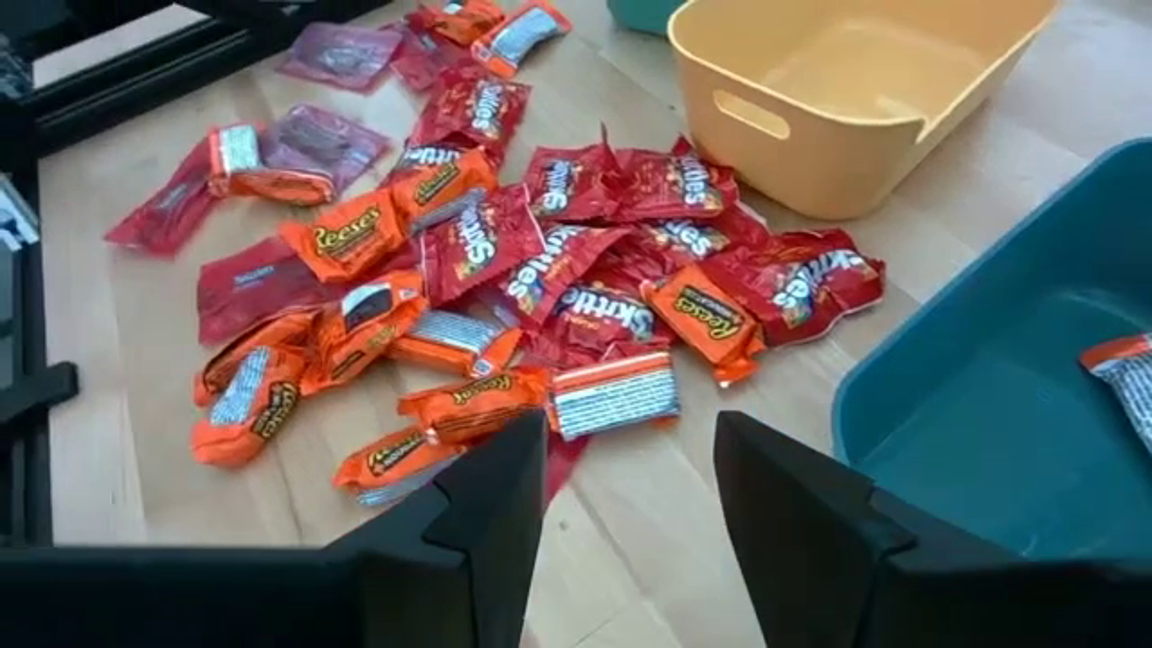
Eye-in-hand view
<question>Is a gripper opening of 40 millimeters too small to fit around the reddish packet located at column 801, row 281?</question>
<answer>yes</answer>
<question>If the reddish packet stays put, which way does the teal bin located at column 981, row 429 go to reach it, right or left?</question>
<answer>left</answer>
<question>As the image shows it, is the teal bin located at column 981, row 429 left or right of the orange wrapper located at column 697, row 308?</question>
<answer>right</answer>
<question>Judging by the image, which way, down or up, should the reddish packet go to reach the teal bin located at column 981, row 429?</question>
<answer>down</answer>
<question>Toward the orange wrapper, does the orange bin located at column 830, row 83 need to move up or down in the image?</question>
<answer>down</answer>
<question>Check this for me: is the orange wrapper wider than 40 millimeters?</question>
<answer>no</answer>
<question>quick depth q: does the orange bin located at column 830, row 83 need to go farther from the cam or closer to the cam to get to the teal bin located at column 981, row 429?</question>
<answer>closer</answer>
